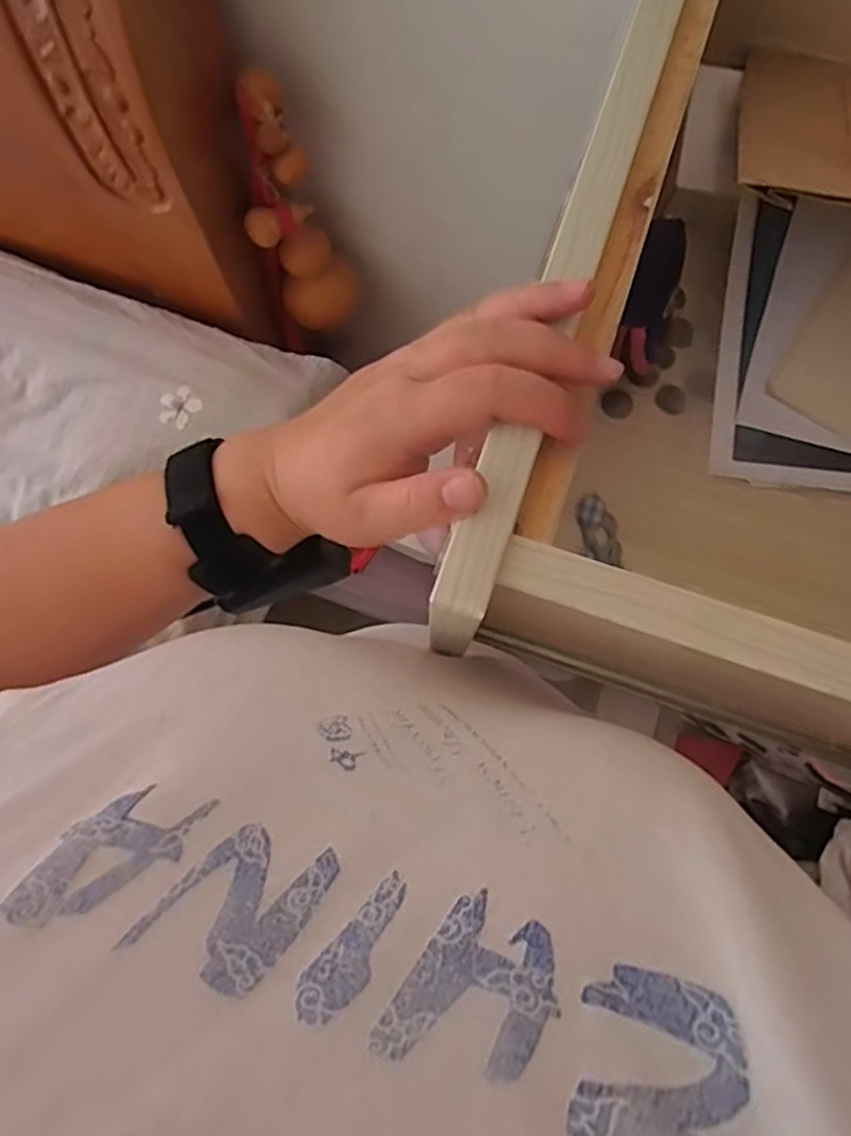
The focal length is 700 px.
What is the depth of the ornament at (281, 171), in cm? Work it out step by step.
Edge pixels: (238, 78), (332, 332)
True span ≈ 29.6 cm
Span in the image = √((332 − 238)² + (332 − 78)²) = 271 px
Depth = focal length × true span / span in the image = 700 × 29.6 / 271 = 76.5 cm
